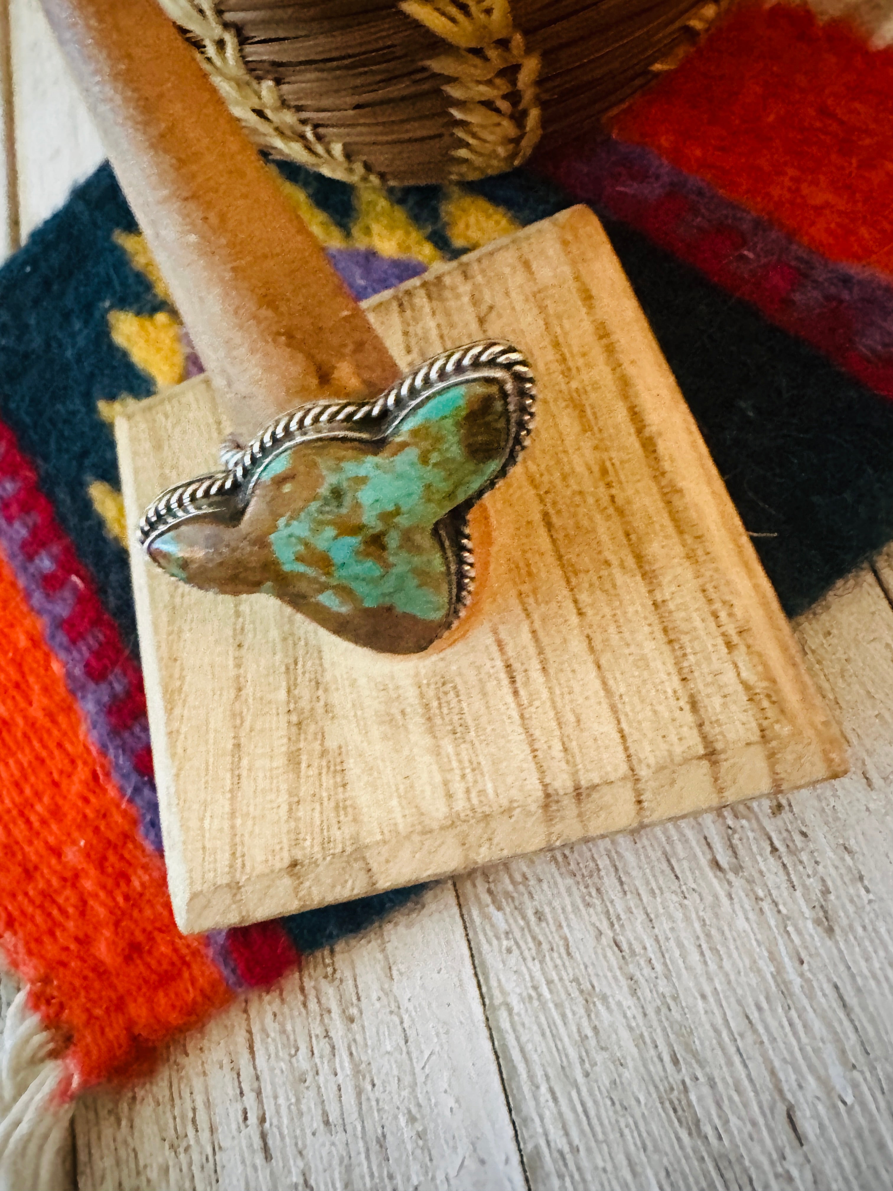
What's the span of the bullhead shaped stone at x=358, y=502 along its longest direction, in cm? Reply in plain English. Around 3.2 centimetres, longest side.
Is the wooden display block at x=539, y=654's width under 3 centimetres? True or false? False.
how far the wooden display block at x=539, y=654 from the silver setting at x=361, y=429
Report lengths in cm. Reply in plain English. Around 3.3 centimetres.
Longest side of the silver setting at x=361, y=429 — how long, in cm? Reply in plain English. It's 3.3 centimetres long.
